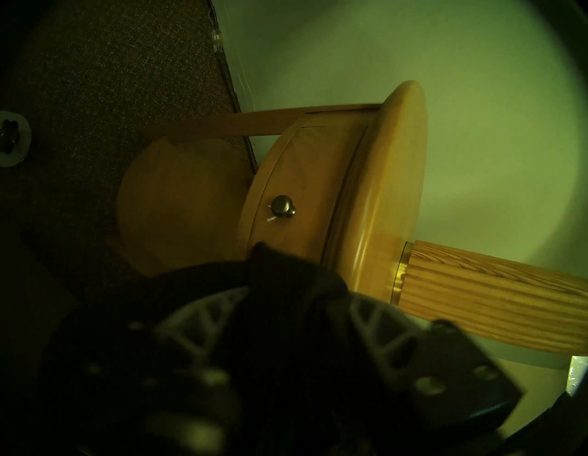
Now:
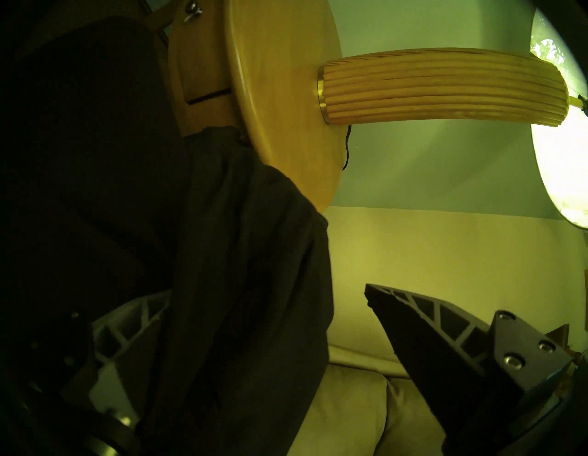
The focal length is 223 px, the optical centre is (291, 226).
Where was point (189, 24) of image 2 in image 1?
[274, 224]
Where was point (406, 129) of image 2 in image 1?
hidden
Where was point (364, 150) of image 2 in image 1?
hidden
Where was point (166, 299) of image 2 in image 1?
on the gripper
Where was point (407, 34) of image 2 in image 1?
[492, 188]
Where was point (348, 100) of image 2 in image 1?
[427, 306]
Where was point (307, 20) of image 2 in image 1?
[408, 201]
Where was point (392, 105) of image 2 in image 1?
[473, 328]
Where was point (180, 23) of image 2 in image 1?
[262, 208]
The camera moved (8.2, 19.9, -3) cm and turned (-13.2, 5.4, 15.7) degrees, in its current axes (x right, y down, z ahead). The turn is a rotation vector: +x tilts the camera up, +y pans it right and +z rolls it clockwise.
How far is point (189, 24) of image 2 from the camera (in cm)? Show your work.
Match in image 1: (274, 224)
Lens distortion: too large to triangulate
Estimated depth ≈ 21.7 cm
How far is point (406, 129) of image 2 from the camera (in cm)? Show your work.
Match in image 1: hidden, so can't triangulate
Estimated depth ≈ 78.1 cm
